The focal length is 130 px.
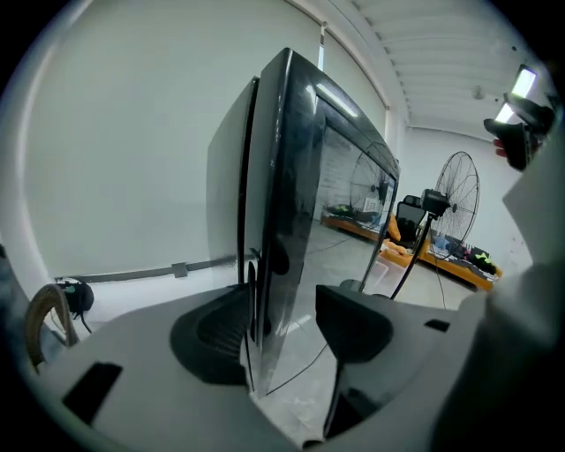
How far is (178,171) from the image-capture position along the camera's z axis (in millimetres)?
462

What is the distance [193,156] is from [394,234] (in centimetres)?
232.8

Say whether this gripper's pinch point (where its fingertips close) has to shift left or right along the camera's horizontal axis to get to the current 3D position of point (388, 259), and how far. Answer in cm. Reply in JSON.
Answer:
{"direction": "right", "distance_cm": 124.1}

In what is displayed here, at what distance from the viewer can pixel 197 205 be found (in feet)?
1.852

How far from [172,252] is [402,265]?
6.871 feet

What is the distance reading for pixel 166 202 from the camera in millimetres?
473

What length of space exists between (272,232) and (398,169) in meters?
0.261

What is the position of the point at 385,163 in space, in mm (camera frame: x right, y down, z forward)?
(140, -83, 146)

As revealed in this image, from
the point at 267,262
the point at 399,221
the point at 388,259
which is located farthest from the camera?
the point at 399,221

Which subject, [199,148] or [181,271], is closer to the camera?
[199,148]

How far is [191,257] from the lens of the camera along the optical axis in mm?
631

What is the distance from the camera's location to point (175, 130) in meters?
0.388

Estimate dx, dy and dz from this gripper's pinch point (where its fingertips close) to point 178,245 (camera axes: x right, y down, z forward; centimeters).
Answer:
(-54.2, 5.8, 46.3)

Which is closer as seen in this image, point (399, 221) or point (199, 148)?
point (199, 148)

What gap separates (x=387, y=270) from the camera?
112.2 cm

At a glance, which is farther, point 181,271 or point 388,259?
point 388,259

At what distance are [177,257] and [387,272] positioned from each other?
1.828 metres

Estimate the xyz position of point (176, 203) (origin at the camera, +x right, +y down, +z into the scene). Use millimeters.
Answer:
(-483, -94, 501)

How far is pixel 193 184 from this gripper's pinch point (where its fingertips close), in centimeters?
62.7

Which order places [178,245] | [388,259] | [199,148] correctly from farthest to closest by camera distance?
1. [388,259]
2. [178,245]
3. [199,148]

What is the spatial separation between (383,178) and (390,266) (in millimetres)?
1611

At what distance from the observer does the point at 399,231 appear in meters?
1.774

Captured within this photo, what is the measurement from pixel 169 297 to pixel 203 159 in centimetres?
69.0

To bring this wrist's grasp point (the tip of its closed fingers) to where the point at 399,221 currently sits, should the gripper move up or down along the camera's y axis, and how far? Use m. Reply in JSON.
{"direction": "up", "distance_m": 0.104}

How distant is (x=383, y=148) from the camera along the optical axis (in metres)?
0.136

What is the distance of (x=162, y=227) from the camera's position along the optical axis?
0.496 m

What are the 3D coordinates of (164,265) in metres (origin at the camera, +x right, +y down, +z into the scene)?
(-0.638, 0.222, 0.557)
